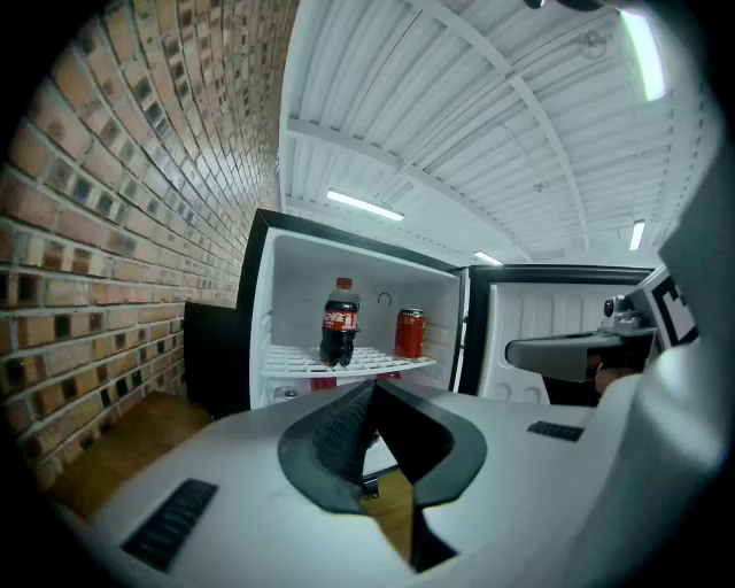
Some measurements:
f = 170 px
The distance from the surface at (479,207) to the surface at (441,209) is 0.62 m.
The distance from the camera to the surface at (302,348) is 0.37 m.
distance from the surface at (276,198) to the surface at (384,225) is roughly 2.16 m
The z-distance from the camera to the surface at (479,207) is 2.30 m.
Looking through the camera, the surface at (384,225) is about 3.37 m away.
